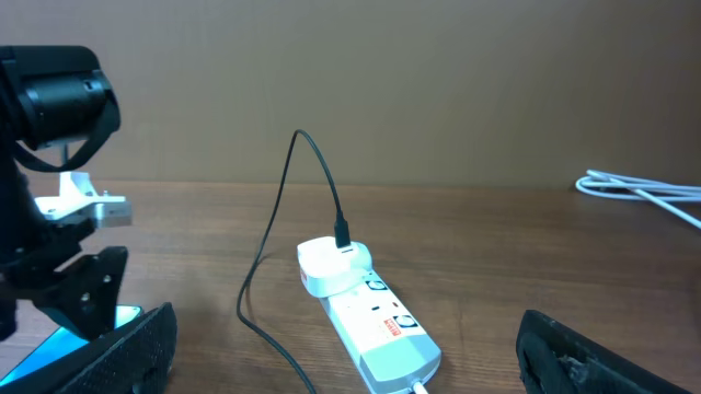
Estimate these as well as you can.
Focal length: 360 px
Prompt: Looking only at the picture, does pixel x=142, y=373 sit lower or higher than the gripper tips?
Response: Lower.

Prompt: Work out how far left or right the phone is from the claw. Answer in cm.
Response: Left by 26.4 cm.

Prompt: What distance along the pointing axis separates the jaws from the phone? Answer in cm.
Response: Approximately 16.4 cm.

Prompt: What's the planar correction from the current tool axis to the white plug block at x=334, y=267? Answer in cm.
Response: Left by 1.3 cm; down by 13.0 cm.

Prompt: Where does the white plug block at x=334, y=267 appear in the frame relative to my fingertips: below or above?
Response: Above.

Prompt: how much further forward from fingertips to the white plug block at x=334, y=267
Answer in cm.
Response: Approximately 20.6 cm.

